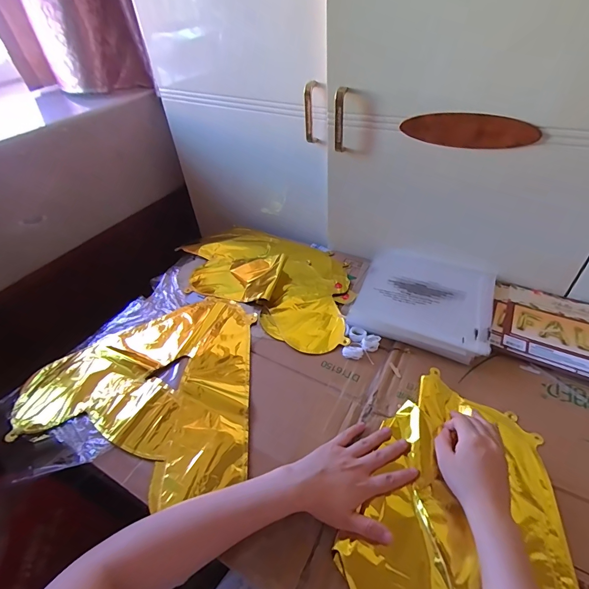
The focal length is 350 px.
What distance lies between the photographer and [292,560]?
1.288 feet

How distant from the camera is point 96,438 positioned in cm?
50.3

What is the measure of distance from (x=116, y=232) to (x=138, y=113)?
13.14 inches

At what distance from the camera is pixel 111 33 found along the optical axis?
3.475 ft

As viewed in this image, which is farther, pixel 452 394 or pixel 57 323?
pixel 57 323

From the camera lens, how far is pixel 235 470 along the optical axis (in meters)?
0.452

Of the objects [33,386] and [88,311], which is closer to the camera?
[33,386]

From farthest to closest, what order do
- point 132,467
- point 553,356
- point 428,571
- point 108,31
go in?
point 108,31
point 553,356
point 132,467
point 428,571

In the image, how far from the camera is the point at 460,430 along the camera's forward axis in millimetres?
432

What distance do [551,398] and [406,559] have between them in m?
0.311

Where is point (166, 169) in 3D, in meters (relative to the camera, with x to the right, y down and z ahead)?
(-0.410, -0.400, 1.130)

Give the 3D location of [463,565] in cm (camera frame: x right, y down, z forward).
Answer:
(18.0, 28.8, 37.5)

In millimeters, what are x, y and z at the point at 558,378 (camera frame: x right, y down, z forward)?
(394, 125, 525)

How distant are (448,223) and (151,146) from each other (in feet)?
2.829

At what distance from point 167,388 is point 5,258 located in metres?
0.677

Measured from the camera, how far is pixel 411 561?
0.378 m

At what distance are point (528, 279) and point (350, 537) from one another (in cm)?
53.0

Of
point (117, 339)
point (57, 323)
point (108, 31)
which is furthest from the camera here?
point (108, 31)

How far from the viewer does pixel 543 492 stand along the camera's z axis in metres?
0.412

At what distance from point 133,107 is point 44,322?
0.607 meters

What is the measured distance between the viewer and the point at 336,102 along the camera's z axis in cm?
58.7

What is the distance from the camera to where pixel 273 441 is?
481mm
